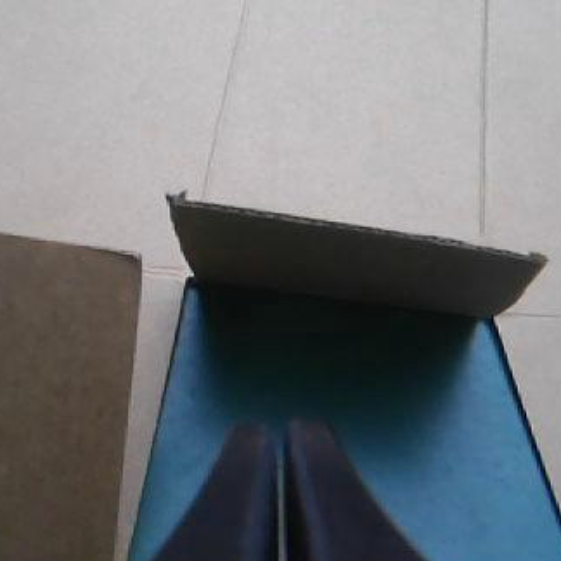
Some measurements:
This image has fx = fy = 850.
How far must the end effector move forward until its tips are level with the box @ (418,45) (cm)? Reply in plain English.
Looks like 25.4 cm.
how far to strafe and how far to raise or lower to aim at the box
I need it in cm. Reply in plain English.
Jog 6.0 cm to the right and 3.1 cm up.
